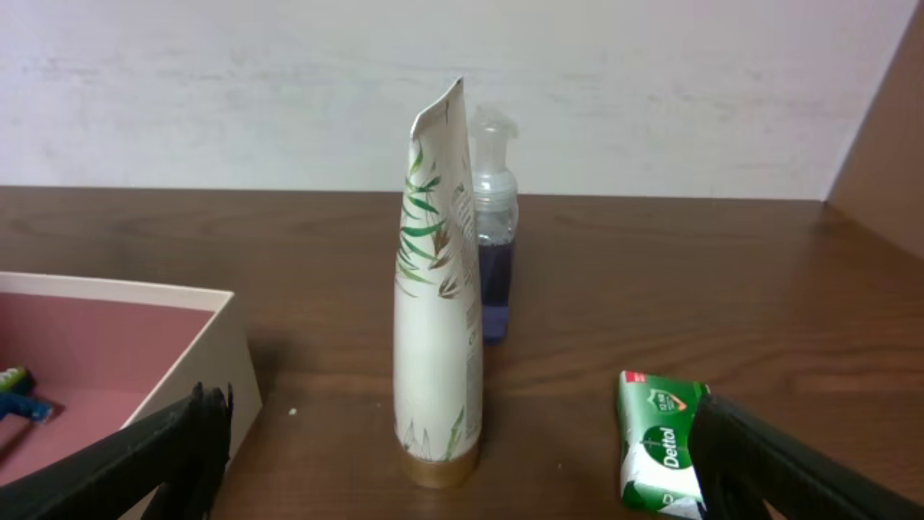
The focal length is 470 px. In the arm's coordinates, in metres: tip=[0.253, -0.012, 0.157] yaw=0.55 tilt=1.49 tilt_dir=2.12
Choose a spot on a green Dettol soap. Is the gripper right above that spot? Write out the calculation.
Green Dettol soap: pixel (659, 399)
Spot straight below the gripper: below the picture
Offset right in the picture ~ 0.124 m
Offset up in the picture ~ 0.146 m
Picture right, in the arm's axes = (cos(yaw), sin(yaw)) = (cos(0.55), sin(0.55)) = (0.853, 0.523)
Picture up, in the arm's axes = (-sin(yaw), cos(yaw)) = (-0.523, 0.853)
Move = offset right * picture right + offset up * picture up = 0.124 * (0.853, 0.523) + 0.146 * (-0.523, 0.853) = (0.029, 0.189) m
New position = tip + move = (0.253, -0.012) + (0.029, 0.189) = (0.282, 0.177) m
Distance to move = sqrt(0.029**2 + 0.189**2) = 0.191 m
Lined up (within 0.02 m)? 0.191 >= 0.02, so no
